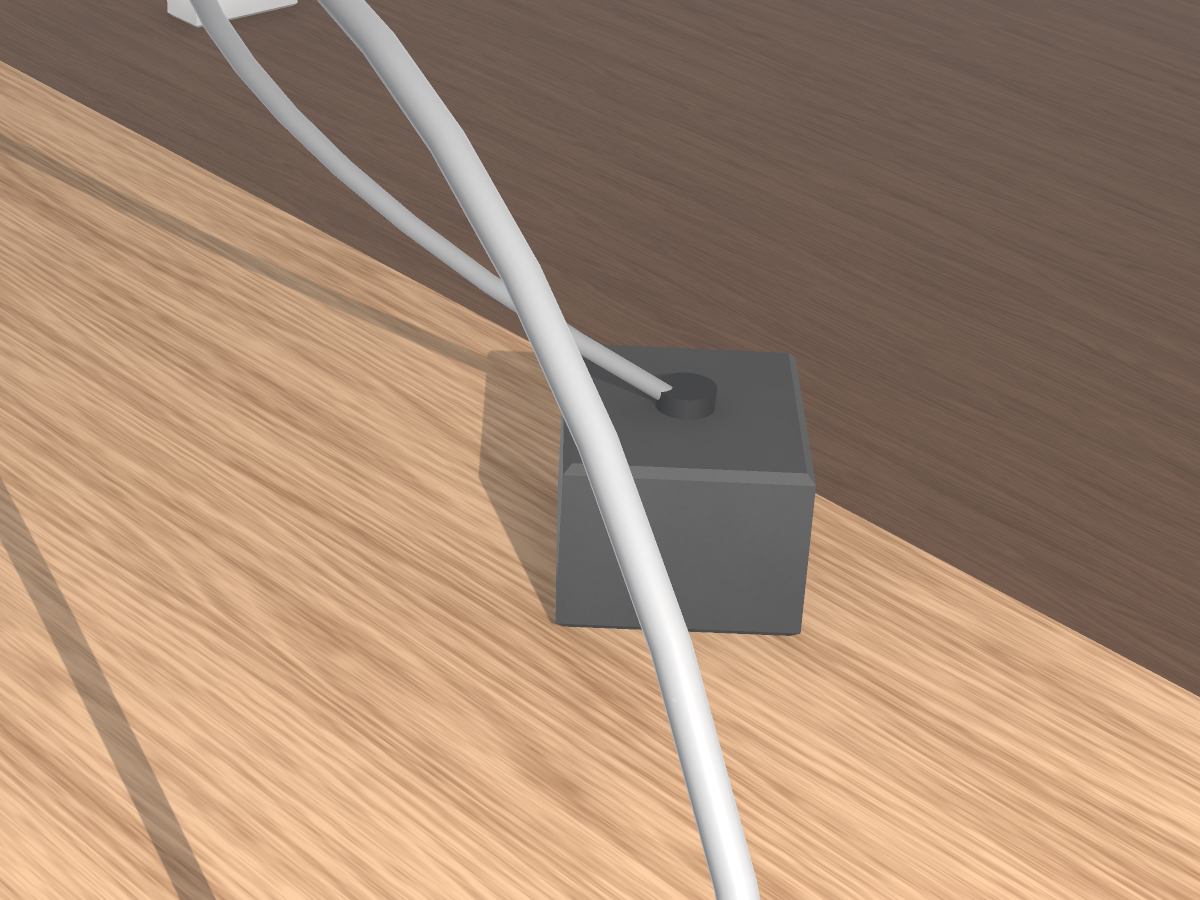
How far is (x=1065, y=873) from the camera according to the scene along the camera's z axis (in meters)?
0.521

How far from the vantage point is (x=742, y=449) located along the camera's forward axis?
1.911 feet

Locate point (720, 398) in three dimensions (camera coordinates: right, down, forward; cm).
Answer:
(2.8, -1.2, 60.4)

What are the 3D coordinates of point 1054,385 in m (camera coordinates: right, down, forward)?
(0.421, -0.060, 2.403)

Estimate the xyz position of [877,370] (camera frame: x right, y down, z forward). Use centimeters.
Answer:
(25.8, -7.4, 241.2)

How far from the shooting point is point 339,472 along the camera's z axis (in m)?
0.651

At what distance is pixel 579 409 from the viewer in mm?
273

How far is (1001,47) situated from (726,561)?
2740 millimetres

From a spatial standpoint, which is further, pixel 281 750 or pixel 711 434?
pixel 711 434

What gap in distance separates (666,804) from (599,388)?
0.113m

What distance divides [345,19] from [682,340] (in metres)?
2.137

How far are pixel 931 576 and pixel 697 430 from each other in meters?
0.074

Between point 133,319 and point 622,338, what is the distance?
5.675ft

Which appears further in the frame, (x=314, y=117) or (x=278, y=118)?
(x=314, y=117)

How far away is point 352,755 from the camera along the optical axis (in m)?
0.544

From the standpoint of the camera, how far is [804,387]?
2373mm

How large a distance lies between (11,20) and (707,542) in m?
2.707

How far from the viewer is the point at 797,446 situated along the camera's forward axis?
0.585 meters

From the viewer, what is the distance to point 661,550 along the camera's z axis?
58.1 centimetres

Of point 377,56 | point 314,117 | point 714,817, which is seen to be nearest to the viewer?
point 714,817

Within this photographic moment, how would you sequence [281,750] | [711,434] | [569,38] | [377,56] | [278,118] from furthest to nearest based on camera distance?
[569,38] > [711,434] > [281,750] > [278,118] > [377,56]

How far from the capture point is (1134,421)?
2347 mm

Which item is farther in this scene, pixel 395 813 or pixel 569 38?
pixel 569 38
